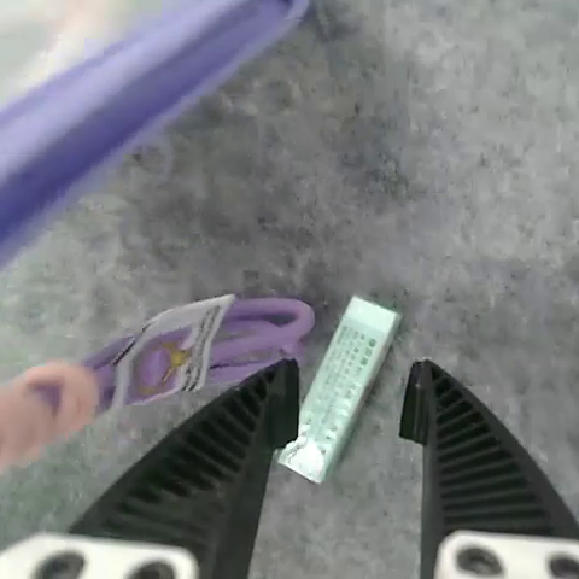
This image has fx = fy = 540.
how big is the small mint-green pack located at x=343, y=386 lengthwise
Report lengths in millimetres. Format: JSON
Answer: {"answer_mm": 59}
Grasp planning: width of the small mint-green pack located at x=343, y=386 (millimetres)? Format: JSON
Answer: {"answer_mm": 17}
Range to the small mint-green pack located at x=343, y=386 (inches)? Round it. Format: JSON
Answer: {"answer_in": 7}
